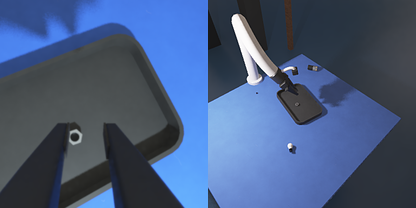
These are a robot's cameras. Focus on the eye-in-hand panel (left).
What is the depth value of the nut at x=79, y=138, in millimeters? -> Close to 195 mm.
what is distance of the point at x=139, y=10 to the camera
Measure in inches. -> Around 10.4 in.
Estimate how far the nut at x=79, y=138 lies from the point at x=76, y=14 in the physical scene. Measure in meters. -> Close to 0.169 m.
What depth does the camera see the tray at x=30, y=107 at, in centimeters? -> The tray at x=30, y=107 sits about 19.6 cm away.
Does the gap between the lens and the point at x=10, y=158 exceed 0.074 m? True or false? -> True.
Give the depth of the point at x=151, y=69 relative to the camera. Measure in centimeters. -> Roughly 22.3 cm.
